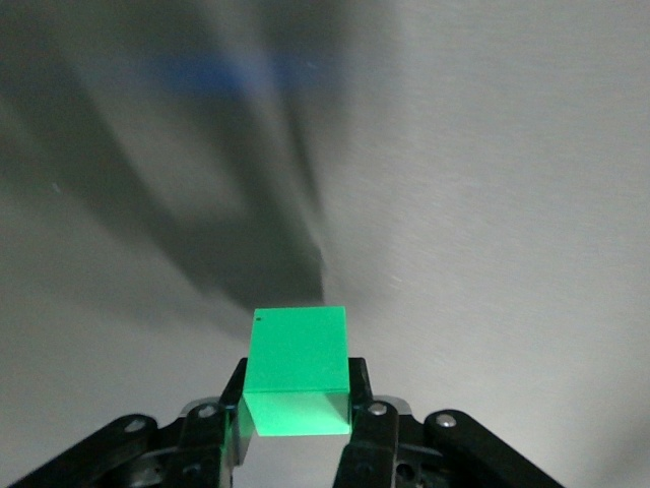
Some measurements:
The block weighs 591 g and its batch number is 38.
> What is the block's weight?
591 g
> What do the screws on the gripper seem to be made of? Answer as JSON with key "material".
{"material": "metal"}
> I want to know how far the green cube at pixel <298, 371> is from the surface at <221, 56>. No need to be exact.
Somewhere around 4 inches.
> camera to the green cube at pixel <298, 371> longer than camera to the surface at <520, 33>?
Yes
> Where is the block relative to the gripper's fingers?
between the two black fingers
> From the camera, how far is the surface at <612, 89>? No need to be exact.
I'd say 5 inches.
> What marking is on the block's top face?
a small dark dot near a corner
